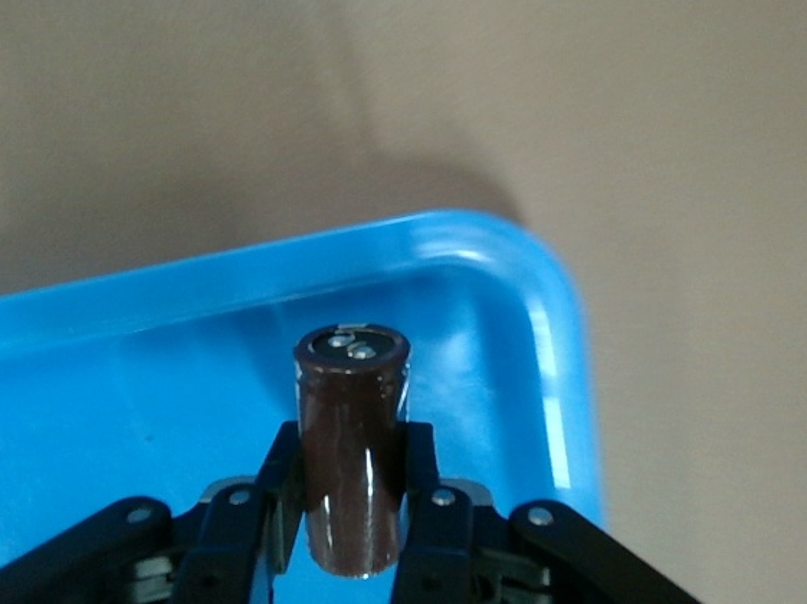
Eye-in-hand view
If each half of the frame held a separate inventory, which half's inventory, left or right, would be missing the blue tray @ 76,396? Answer: right
Suppose the picture is shown in a mirror. Does the blue tray @ 76,396 then appear on the right? Answer: yes
